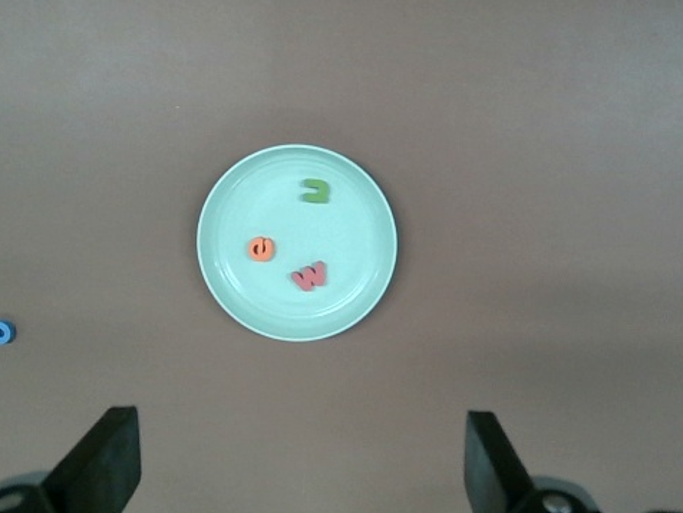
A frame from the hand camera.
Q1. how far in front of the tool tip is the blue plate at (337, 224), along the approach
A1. 408 millimeters

